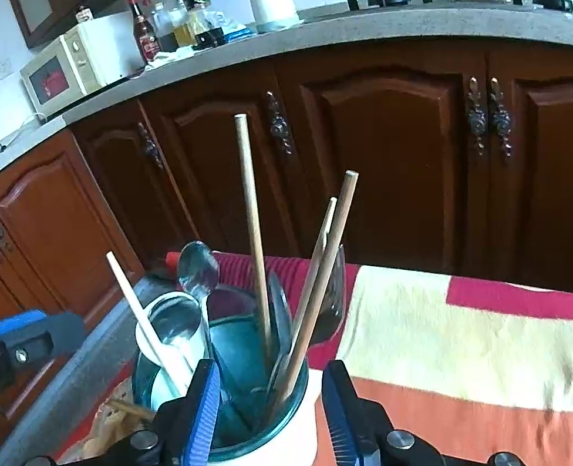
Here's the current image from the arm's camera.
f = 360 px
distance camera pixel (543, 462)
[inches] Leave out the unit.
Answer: 7.7
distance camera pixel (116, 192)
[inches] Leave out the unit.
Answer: 45.4
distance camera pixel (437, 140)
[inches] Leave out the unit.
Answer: 24.6
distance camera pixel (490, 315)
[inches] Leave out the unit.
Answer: 11.5
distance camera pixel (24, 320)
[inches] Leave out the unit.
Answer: 6.1
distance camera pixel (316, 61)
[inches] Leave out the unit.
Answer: 24.9
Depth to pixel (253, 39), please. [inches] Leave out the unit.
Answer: 25.0
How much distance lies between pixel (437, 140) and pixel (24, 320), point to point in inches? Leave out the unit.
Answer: 26.4
